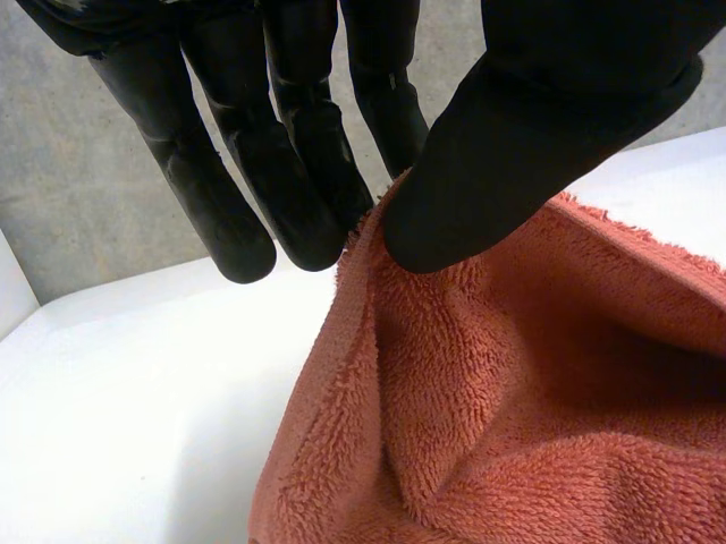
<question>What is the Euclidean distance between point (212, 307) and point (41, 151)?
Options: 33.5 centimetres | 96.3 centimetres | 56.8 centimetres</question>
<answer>33.5 centimetres</answer>
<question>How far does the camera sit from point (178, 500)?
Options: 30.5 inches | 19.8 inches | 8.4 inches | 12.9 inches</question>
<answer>8.4 inches</answer>
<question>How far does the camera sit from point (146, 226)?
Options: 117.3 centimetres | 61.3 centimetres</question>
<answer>61.3 centimetres</answer>
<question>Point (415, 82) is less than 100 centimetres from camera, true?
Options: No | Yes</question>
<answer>Yes</answer>
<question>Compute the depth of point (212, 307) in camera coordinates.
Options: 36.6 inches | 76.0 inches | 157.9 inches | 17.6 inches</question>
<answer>17.6 inches</answer>
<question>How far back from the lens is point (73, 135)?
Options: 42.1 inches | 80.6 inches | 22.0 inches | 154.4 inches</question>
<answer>22.0 inches</answer>
